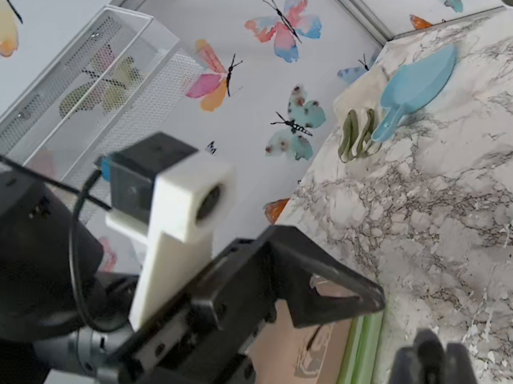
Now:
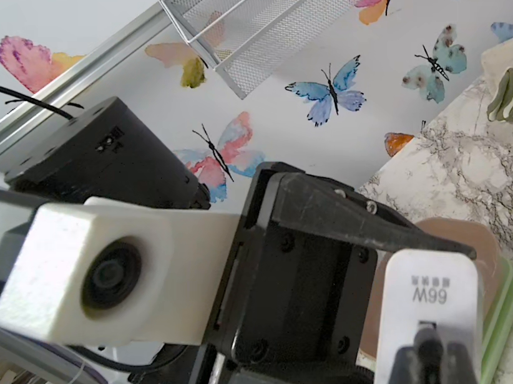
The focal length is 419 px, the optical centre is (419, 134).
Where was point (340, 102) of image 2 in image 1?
hidden
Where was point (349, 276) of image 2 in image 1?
moved
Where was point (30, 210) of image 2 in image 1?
moved
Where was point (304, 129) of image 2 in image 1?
hidden
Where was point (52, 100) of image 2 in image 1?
out of view
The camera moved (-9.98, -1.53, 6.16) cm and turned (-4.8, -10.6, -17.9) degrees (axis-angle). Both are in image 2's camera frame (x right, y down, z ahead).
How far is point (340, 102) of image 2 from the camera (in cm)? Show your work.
Same point in image 1: hidden, so can't triangulate
Depth by eye: about 76.5 cm
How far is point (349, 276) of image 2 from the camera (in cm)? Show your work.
Same point in image 1: it moved, so can't triangulate
Depth by eye: about 18.4 cm
